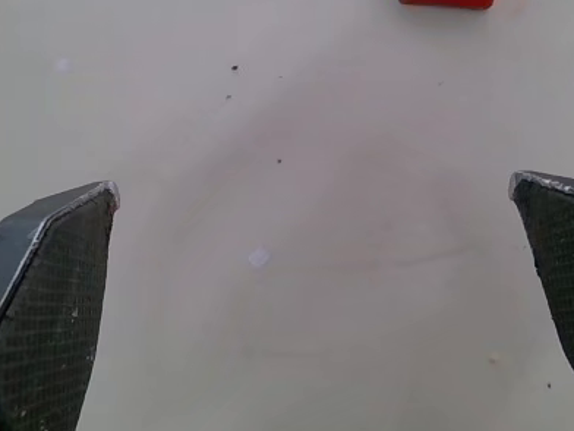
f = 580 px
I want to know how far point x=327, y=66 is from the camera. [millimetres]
181 millimetres

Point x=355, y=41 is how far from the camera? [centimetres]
18.4 centimetres

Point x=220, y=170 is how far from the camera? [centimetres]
17.1 centimetres

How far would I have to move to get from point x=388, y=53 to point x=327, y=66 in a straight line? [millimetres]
20 millimetres

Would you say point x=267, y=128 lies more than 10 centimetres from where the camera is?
yes

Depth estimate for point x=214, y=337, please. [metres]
0.149 metres

